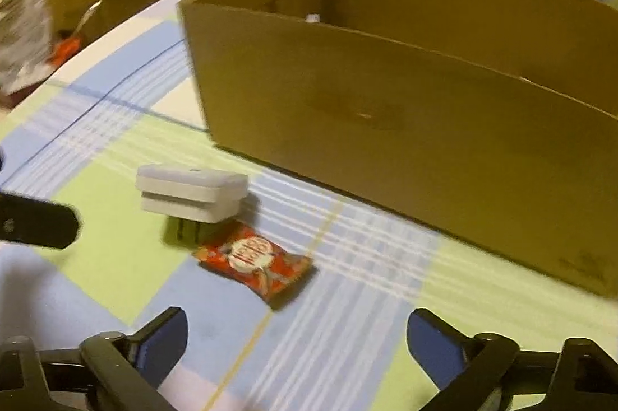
Input: Ignore everything else; how wide is the red snack packet at (240, 255)?
Options: 1.4 cm | 3.0 cm | 0.7 cm
Output: 3.0 cm
Input: How far off is the red snack packet at (240, 255) from whoever took this picture?
Options: 24.8 cm | 13.6 cm
Output: 24.8 cm
Input: In three-dimensional space, how far apart are the red snack packet at (240, 255) and the cardboard box at (480, 100)?
Options: 31.7 cm | 15.9 cm
Output: 15.9 cm
